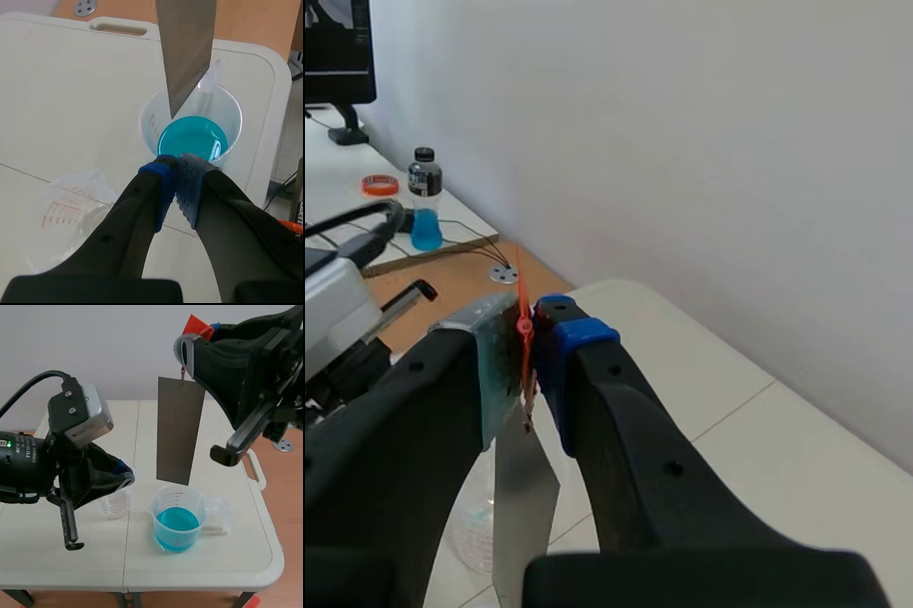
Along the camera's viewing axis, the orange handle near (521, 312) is 12.6cm out.
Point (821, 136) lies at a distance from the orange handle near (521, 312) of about 61.6cm.
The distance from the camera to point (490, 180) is 121.1cm.
